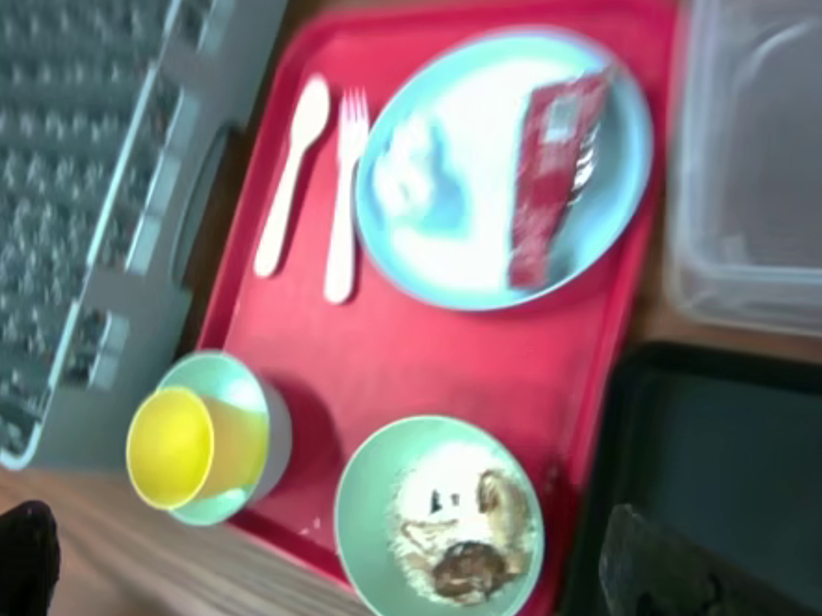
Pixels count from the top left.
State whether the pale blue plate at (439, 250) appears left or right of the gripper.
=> right
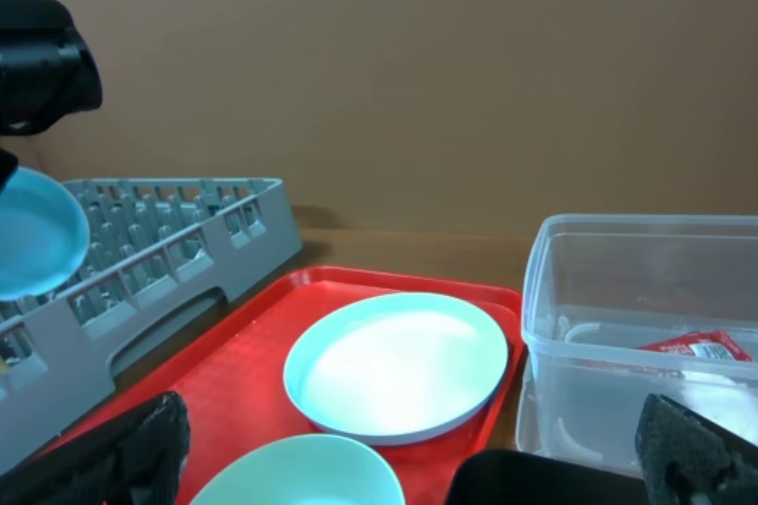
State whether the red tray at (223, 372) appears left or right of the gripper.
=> left
